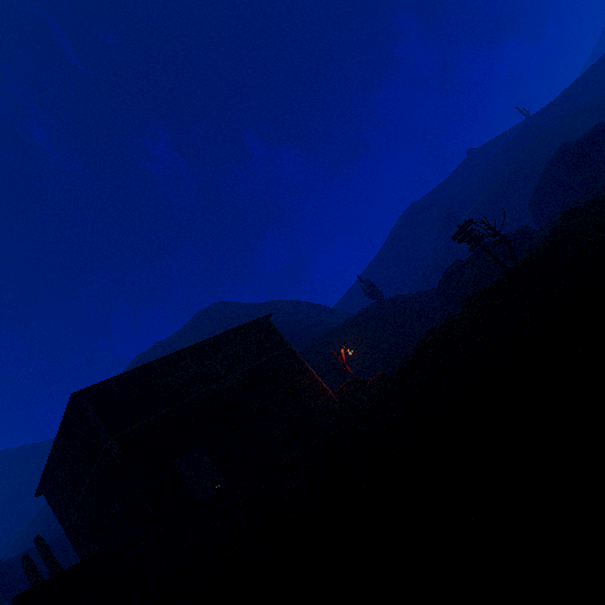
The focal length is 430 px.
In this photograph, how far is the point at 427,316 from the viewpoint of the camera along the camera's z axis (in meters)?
41.0

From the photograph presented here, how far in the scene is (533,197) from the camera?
45.2 m

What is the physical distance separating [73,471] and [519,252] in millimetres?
30961

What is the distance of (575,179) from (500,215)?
23.0 meters

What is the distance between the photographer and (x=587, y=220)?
1580 centimetres

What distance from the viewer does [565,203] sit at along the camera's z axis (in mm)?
40945

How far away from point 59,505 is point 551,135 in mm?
71940

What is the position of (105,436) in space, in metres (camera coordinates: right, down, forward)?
(-6.84, 4.64, 16.21)

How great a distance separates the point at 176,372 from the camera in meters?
19.3

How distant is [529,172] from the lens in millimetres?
59655

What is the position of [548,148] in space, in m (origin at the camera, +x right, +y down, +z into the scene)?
(36.76, -23.06, 58.98)

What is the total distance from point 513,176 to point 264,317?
182 feet

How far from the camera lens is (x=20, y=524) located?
8619 cm

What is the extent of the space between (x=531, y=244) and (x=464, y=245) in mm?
38718

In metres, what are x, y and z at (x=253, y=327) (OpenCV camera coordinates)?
(-2.52, 1.24, 23.23)

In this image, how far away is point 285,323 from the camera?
57723 mm

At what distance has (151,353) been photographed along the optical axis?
225 feet

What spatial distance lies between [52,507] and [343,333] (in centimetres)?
2569
